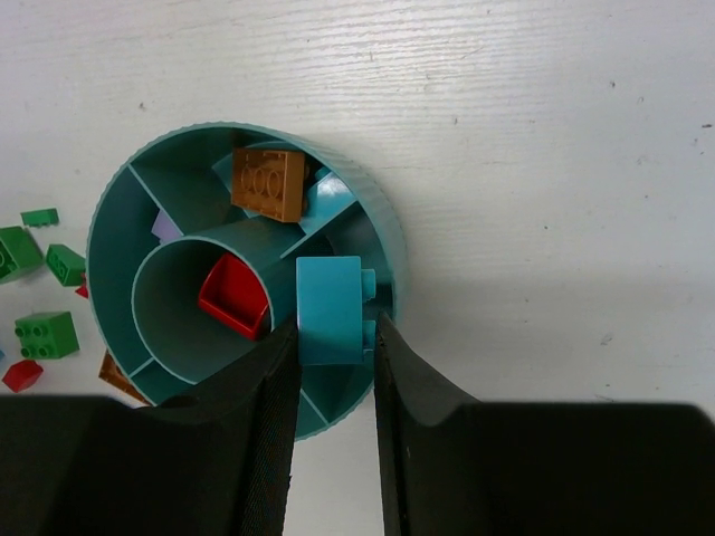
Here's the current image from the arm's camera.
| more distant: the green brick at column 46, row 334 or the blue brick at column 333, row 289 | The green brick. |
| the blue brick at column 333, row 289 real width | 2 cm. |
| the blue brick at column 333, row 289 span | 3 cm. |
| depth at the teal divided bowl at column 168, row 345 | 19 cm. |
